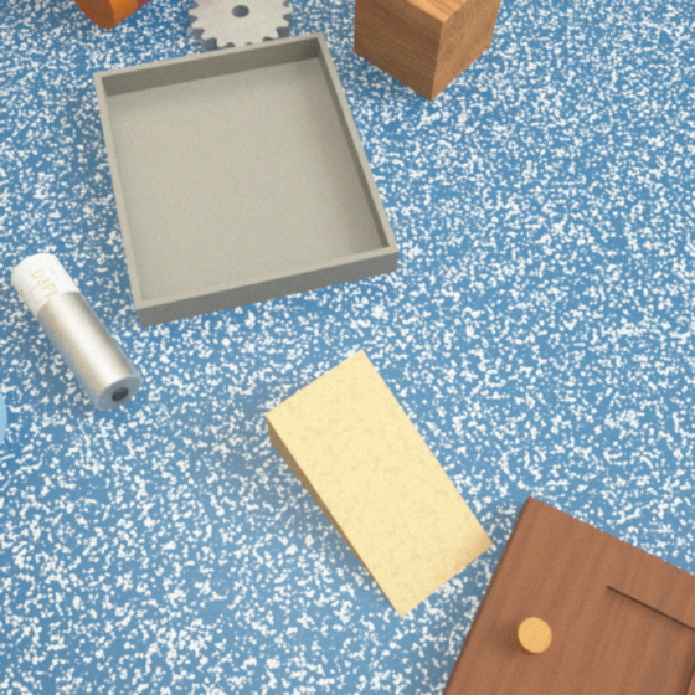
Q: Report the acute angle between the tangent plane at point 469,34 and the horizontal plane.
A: 90°.
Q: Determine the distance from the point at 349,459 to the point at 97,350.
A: 10.7 centimetres.
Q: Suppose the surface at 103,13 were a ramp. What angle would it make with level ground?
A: 90°.
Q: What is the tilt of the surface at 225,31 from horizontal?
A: 0°.
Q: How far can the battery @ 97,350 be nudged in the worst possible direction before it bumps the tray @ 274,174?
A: 1.3 centimetres.
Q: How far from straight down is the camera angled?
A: 26°.
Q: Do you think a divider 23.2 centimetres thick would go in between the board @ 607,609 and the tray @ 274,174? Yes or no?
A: No.
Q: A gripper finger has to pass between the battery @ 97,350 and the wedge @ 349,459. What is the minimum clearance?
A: 5.6 centimetres.
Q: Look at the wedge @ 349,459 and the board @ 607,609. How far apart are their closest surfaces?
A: 0.4 centimetres.
